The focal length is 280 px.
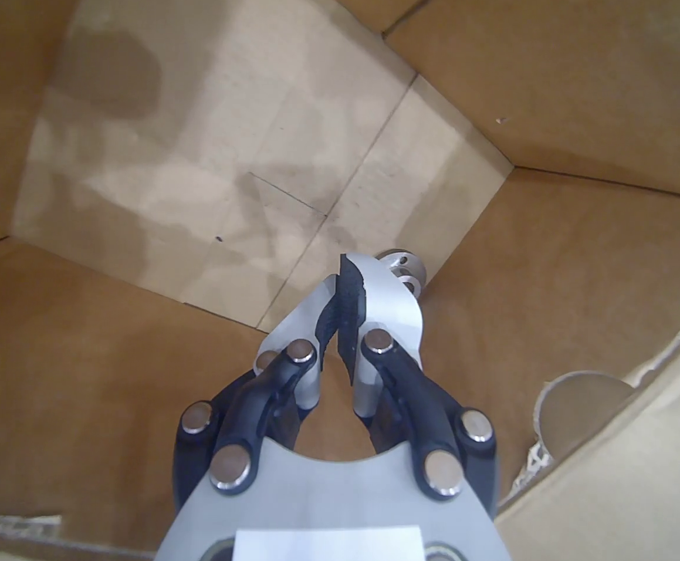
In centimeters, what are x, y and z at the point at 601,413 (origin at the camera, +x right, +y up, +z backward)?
(12.2, -6.2, -12.1)

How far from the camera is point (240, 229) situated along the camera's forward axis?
19.6cm

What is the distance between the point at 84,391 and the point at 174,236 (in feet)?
0.339

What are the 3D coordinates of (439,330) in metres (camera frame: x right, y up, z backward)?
(0.079, -0.040, -0.223)

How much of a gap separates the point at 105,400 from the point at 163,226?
4.25 inches

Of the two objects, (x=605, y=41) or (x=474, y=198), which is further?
(x=474, y=198)

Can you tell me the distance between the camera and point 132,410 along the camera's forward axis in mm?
129

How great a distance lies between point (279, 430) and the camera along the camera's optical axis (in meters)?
0.076

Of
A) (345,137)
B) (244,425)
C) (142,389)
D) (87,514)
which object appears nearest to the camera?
(244,425)

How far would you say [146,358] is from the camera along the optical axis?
0.512ft

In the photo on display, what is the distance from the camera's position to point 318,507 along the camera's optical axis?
2.09 inches

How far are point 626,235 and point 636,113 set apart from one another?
65 mm

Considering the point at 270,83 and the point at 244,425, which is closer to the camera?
the point at 244,425

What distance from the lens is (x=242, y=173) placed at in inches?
7.08

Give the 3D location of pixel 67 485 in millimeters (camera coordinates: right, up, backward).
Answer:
(-98, -74, -93)

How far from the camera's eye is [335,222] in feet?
0.688

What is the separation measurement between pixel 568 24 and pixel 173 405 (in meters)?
0.231

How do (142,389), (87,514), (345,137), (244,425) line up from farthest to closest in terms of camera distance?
(345,137) → (142,389) → (87,514) → (244,425)

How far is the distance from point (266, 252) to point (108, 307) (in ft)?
0.334

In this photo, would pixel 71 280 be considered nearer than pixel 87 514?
No

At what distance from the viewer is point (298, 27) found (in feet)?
0.495

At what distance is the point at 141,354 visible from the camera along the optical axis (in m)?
0.156

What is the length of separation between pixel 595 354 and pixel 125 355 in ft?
0.799
